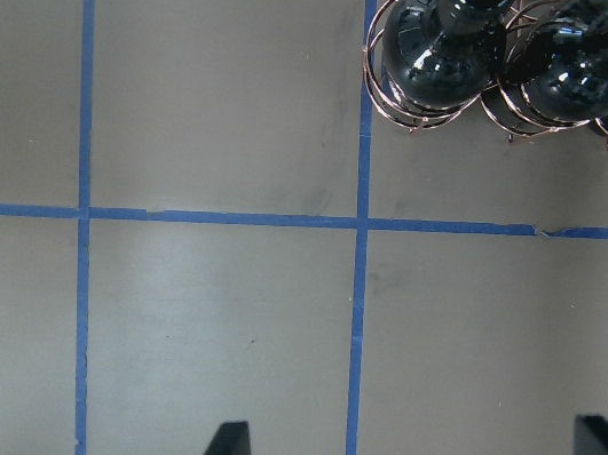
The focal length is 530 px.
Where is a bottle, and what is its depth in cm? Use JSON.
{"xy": [443, 29], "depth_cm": 25.9}
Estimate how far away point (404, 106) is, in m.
0.35
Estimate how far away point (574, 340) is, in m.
0.48
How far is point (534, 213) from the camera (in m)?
0.47
